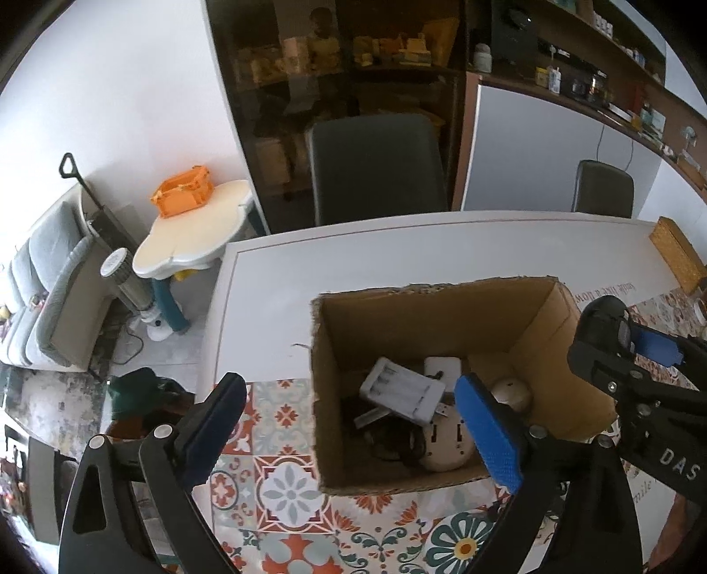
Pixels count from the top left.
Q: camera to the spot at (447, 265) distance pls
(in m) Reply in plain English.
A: The camera is separated from the spot at (447, 265) by 0.425 m.
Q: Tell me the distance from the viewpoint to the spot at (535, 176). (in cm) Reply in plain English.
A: The camera is separated from the spot at (535, 176) by 86.1 cm.
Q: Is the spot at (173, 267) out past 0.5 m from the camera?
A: Yes.
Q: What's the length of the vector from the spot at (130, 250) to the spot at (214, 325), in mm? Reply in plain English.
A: In the real scene, the spot at (130, 250) and the spot at (214, 325) are separated by 1442 mm, point to point.
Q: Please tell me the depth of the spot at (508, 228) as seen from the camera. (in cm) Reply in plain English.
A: The spot at (508, 228) lies at roughly 47.3 cm from the camera.
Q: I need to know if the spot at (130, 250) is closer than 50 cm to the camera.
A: No.
